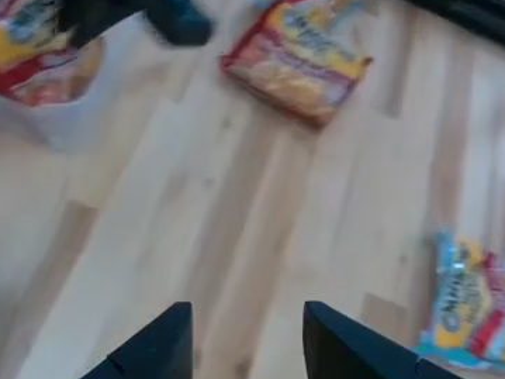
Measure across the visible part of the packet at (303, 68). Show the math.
Real span ~ 13.0 cm
Opposite edges: (256, 22), (340, 103)
Span in pixels = sqrt((340 - 256)**2 + (103 - 22)**2) = 117 px
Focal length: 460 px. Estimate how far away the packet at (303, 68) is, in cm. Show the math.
Depth = focal length * real span / span in pixels = 460 * 13.0 / 117 = 51.1 cm
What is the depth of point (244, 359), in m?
0.397
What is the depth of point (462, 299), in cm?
43.6
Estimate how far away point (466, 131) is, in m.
0.568
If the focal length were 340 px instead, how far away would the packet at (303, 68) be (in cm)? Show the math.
Depth = focal length * real span / span in pixels = 340 * 13.0 / 117 = 37.8 cm
